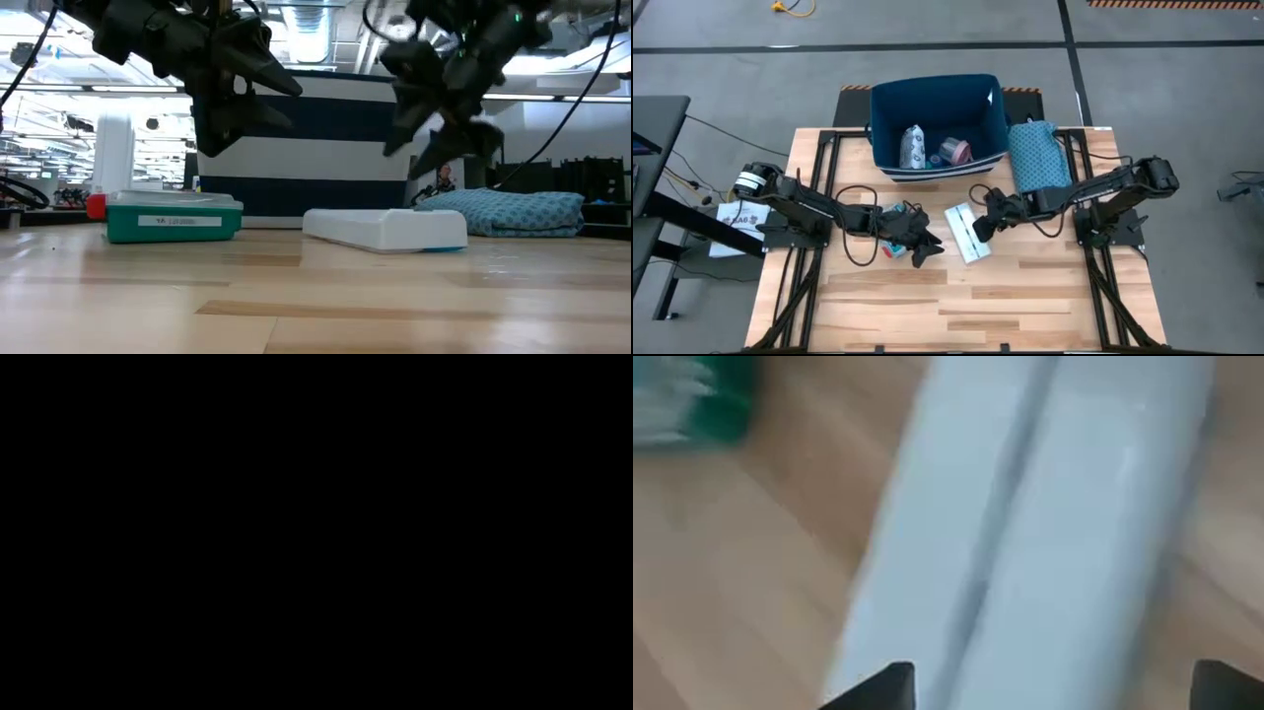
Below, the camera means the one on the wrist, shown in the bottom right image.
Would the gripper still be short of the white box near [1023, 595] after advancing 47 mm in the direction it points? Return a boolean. true
